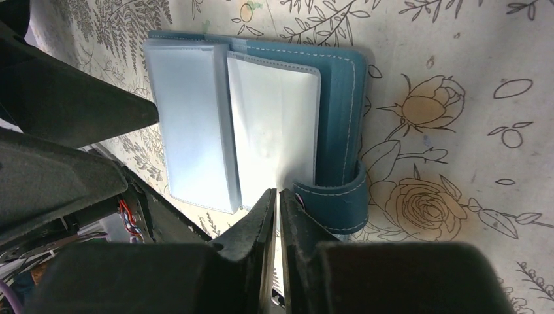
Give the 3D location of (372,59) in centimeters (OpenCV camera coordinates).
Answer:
(3.3, -3.5, 9.8)

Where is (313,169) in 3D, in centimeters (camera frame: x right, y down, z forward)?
(1.4, 0.4, 12.2)

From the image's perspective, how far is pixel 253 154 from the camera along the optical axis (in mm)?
150

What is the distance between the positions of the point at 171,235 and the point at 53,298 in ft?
1.052

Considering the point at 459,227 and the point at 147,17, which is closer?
the point at 459,227

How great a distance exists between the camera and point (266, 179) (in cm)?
15.1

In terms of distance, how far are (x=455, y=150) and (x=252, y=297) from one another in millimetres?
76

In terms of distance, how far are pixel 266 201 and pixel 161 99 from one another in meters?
0.097

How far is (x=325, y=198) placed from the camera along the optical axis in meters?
0.114

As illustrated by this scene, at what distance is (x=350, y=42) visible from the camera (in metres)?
0.102

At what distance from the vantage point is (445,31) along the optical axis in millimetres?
81

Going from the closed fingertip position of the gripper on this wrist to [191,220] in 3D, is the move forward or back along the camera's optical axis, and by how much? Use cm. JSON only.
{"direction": "forward", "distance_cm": 12.2}

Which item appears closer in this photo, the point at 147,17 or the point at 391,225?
the point at 391,225

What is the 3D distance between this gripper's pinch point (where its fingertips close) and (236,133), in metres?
0.039

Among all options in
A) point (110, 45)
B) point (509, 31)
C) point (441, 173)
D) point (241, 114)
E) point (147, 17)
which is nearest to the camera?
point (509, 31)

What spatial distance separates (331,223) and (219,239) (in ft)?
0.164

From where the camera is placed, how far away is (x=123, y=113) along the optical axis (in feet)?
0.553

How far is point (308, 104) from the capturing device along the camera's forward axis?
0.112 meters

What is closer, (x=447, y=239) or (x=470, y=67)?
(x=470, y=67)

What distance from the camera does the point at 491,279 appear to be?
3.1cm

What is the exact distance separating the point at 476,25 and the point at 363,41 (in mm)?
33

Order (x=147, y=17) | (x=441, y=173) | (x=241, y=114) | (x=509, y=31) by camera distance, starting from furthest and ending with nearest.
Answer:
1. (x=147, y=17)
2. (x=241, y=114)
3. (x=441, y=173)
4. (x=509, y=31)

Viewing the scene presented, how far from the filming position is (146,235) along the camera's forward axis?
0.381 metres

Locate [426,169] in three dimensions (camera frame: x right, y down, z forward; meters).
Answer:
(0.052, 0.003, 0.099)

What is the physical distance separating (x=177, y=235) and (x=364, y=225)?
0.251 m

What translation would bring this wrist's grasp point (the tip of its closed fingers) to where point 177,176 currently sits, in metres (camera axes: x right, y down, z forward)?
(-0.067, -0.008, 0.038)

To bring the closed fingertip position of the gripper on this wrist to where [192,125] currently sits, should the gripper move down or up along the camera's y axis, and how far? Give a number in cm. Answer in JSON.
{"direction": "up", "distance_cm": 3.8}
